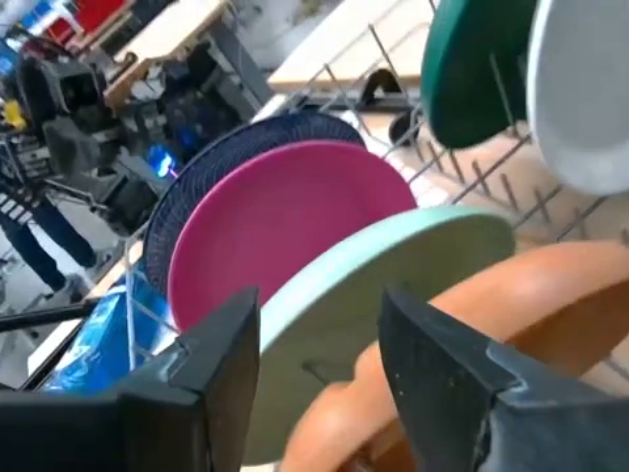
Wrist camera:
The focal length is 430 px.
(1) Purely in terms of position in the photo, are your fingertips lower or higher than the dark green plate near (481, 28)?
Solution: lower
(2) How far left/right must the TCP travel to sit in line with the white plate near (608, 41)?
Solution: right: 17.8 centimeters
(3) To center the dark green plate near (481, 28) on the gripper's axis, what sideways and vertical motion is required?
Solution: right: 11.3 centimeters, then up: 8.3 centimeters
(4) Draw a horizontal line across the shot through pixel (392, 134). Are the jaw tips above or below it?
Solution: below
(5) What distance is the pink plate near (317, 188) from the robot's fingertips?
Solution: about 17.8 centimeters
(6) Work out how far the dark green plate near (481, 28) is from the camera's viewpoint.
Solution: about 26.3 centimeters
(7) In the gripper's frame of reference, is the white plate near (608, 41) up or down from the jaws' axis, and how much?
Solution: up: 7.4 centimeters
